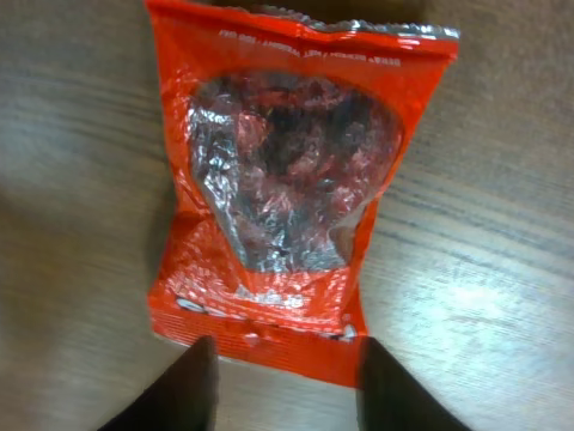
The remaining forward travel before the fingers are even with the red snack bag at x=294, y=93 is 7.1 cm.
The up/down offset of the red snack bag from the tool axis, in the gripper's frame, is 5.3 cm up.
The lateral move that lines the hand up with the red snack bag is 0.3 cm to the right.
